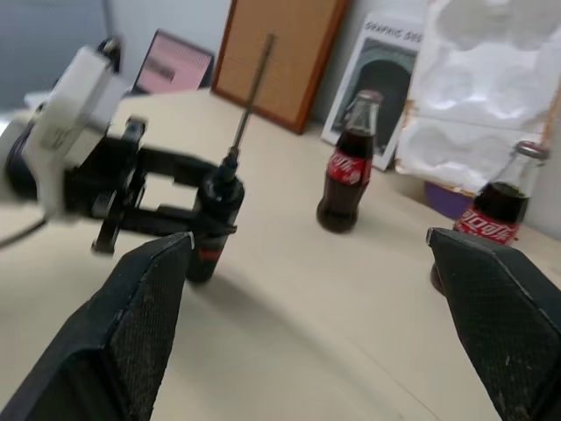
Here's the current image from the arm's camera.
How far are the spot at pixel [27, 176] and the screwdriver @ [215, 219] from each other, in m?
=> 0.117 m
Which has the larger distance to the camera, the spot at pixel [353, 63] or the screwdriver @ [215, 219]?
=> The spot at pixel [353, 63]
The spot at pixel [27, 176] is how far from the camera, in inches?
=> 8.2 in
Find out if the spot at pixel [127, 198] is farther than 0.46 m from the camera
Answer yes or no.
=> No
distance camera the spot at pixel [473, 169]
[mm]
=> 482 mm
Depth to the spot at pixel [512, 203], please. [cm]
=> 33.3 cm
